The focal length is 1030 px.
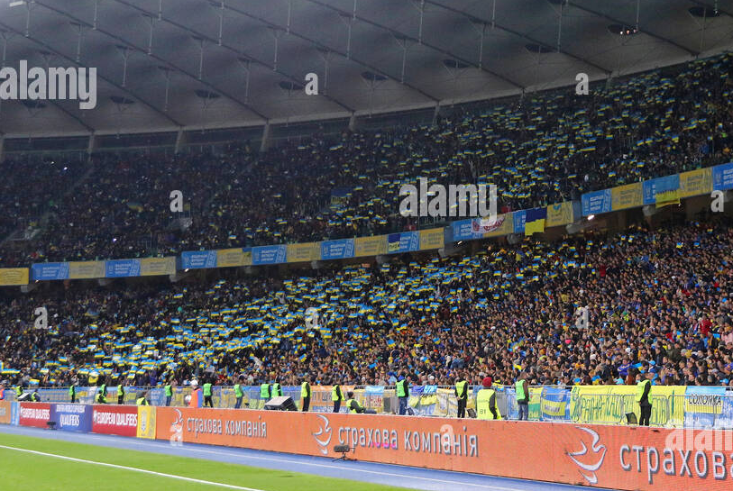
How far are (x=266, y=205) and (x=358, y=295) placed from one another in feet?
33.8

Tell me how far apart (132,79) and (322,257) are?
1620 centimetres

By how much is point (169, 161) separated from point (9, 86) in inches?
384

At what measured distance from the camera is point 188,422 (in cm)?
3086

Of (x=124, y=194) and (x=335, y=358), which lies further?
(x=124, y=194)

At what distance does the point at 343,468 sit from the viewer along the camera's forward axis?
21.1 meters

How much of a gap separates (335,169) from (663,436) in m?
40.3

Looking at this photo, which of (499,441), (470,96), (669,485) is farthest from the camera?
(470,96)

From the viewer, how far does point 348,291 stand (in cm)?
4778

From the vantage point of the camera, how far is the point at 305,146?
5810 cm

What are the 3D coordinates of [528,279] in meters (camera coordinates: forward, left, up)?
(39.66, -6.28, -1.33)

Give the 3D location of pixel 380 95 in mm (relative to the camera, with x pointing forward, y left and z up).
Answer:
(56137, -748, 8115)

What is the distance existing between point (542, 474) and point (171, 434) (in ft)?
54.2

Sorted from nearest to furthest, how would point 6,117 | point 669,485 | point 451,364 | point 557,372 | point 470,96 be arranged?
point 669,485
point 557,372
point 451,364
point 470,96
point 6,117

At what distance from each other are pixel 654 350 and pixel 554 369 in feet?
11.6

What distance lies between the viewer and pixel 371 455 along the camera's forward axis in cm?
2249

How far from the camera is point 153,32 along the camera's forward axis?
1986 inches

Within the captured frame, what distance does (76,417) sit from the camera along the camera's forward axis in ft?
126

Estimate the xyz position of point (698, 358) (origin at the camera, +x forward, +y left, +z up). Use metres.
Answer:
(25.78, -8.45, -2.88)

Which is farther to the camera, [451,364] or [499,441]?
[451,364]

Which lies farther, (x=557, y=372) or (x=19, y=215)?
(x=19, y=215)

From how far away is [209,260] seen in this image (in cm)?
5323

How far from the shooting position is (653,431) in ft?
50.6
